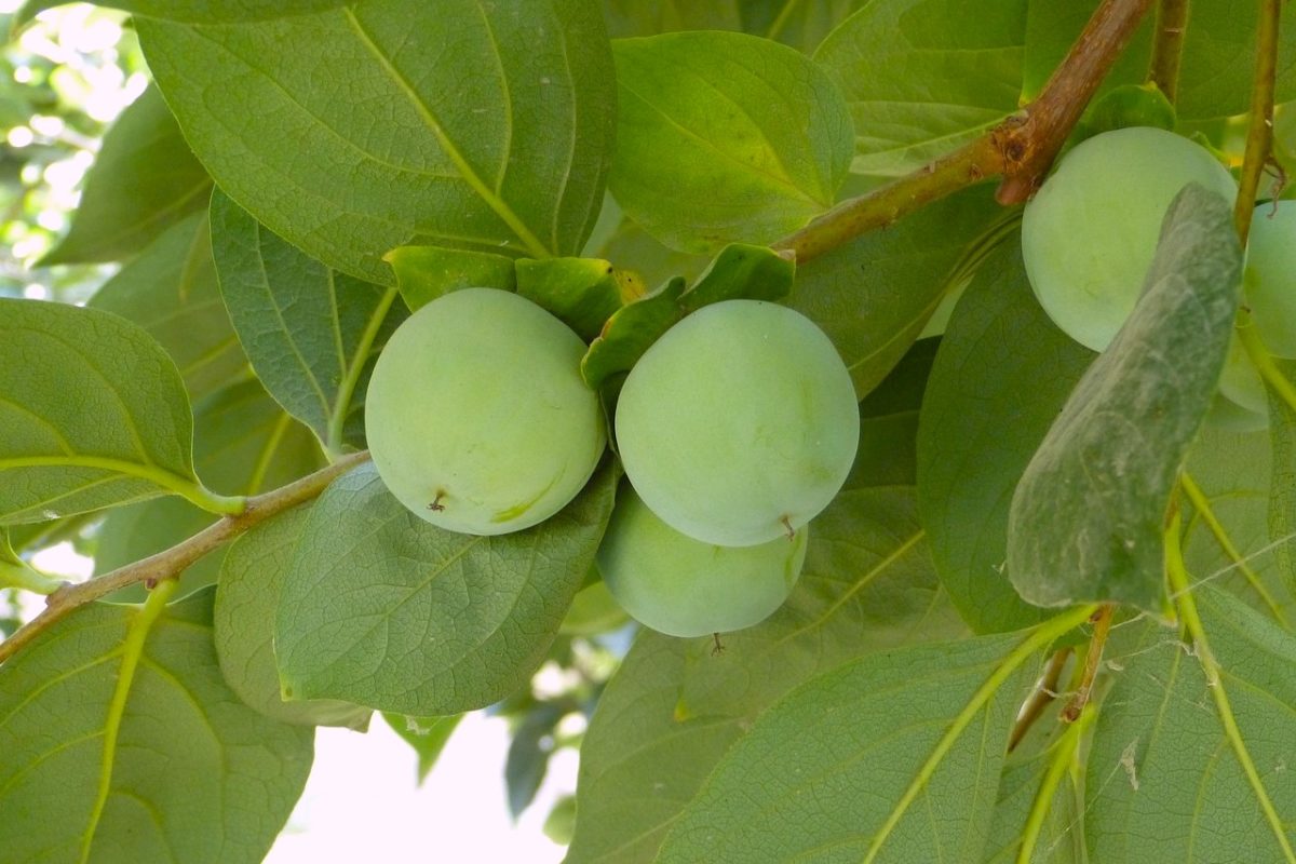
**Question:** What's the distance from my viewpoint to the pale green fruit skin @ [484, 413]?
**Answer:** It's 39.8 cm away.

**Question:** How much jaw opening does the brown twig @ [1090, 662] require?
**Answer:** 0.3 cm or so.

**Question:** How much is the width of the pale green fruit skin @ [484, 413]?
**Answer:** Something like 5.0 cm.

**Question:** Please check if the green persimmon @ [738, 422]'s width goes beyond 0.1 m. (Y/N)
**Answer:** N

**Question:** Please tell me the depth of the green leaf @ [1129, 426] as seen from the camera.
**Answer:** It's roughly 33.0 cm from the lens.

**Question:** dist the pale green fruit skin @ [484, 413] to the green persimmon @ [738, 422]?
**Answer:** Straight line: 5.2 cm.

